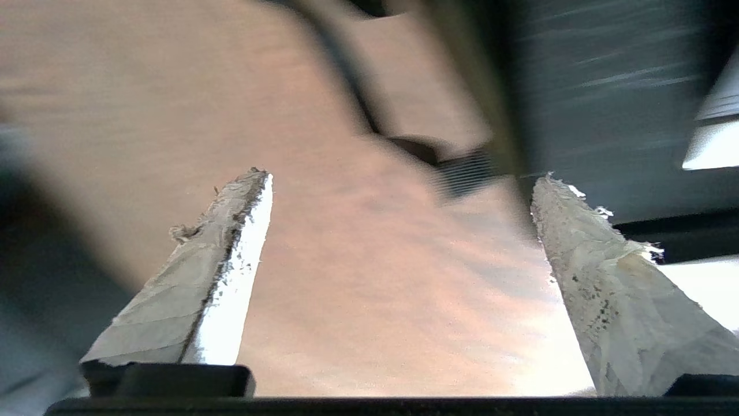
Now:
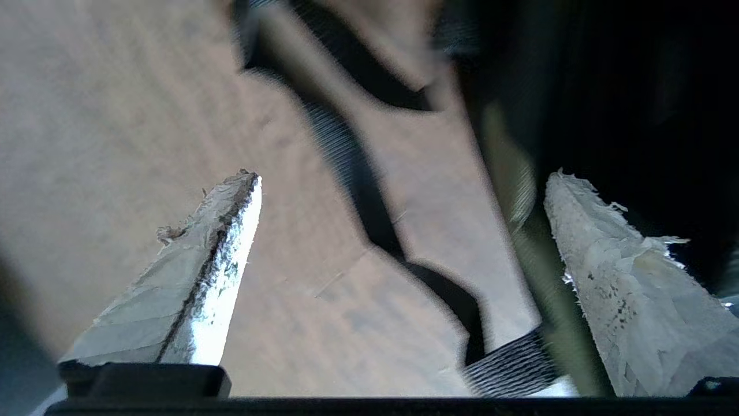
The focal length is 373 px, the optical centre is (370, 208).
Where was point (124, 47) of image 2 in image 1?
[130, 15]
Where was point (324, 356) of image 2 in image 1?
[335, 255]
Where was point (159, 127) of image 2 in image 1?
[169, 80]
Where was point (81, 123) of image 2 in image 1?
[104, 89]
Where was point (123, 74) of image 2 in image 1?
[133, 39]
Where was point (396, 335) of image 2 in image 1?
[388, 222]
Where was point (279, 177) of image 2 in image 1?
[273, 104]
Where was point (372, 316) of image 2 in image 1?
[366, 210]
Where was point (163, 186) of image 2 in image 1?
[180, 131]
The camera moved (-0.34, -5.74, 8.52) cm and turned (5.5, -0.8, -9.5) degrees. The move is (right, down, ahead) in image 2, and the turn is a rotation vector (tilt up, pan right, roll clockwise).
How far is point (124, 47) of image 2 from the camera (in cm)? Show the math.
Match in image 1: (130, 15)
Lens distortion: small
Without the rotation = (130, 15) rotated by (-5.5, 0.8, 9.5) degrees = (179, 26)
Shift in x = 179 − 124 = 55 px
Pixels from centre = 179 − 370 = -191 px
Depth = (focal length × move right − pixels from centre × move ahead) ÷ shift = (373 × (-0.34) − (-191) × 8.52) ÷ 55 = (-126.82 − (-1627.32)) ÷ 55 = 1500.5 ÷ 55 = 27.3 cm
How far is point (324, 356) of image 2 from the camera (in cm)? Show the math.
Match in image 1: (335, 255)
Lens distortion: small
Without the rotation = (335, 255) rotated by (-5.5, 0.8, 9.5) degrees = (329, 286)
Shift in y = 286 − 356 = -70 px
Pixels from centre = 286 − 208 = 78 px
Depth = (focal length × move down − pixels from centre × move ahead) ÷ shift = (373 × (-5.74) − 78 × 8.52) ÷ (-70) = (-2141.02 − 664.56) ÷ (-70) = -2805.58 ÷ (-70) = 40.1 cm
